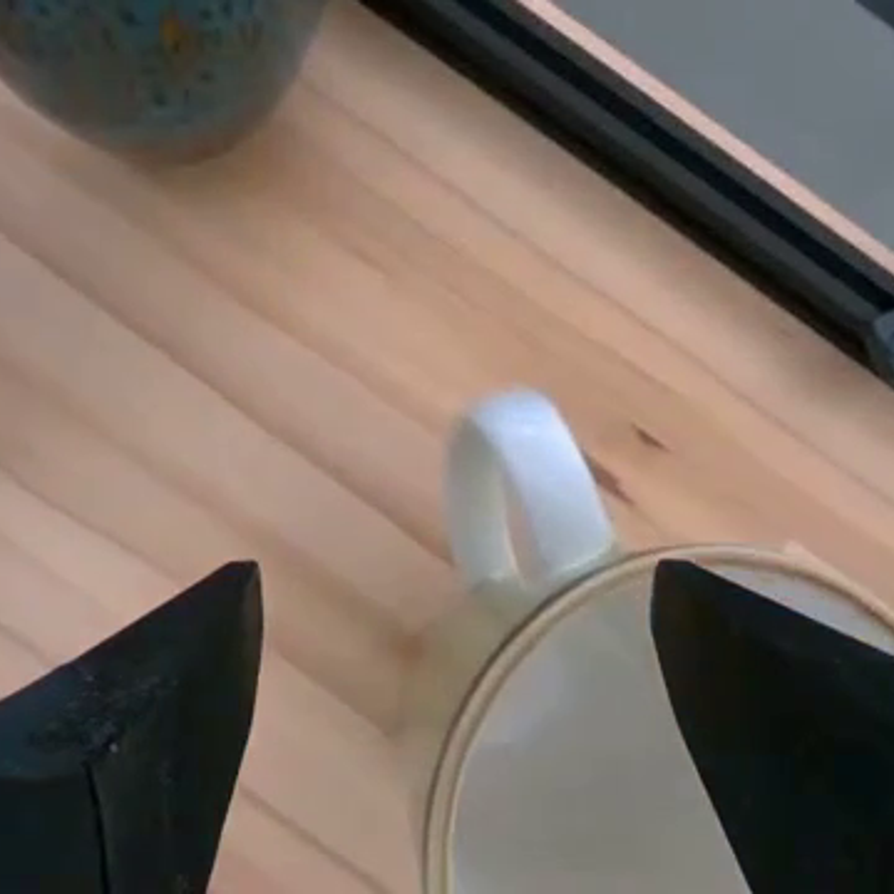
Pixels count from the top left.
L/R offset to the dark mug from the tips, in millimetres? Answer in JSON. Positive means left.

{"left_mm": 64}

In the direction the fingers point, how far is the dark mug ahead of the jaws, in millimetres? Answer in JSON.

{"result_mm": 105}

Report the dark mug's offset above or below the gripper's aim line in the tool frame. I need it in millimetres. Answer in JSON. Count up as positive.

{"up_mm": 72}

